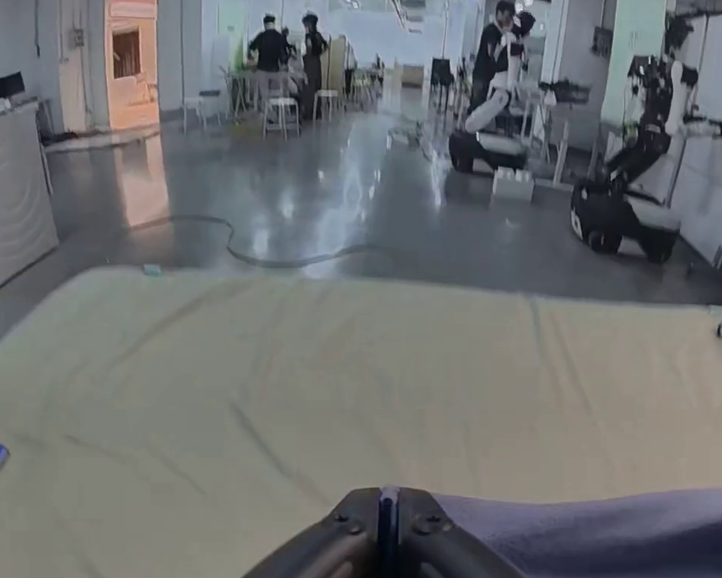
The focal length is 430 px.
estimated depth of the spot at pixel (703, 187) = 7.8 feet.
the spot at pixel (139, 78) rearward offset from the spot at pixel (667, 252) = 12.0 feet.
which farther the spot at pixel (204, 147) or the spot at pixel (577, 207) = The spot at pixel (204, 147).
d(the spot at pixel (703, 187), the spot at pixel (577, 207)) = 3.6 feet.
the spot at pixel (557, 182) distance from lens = 11.2 feet.
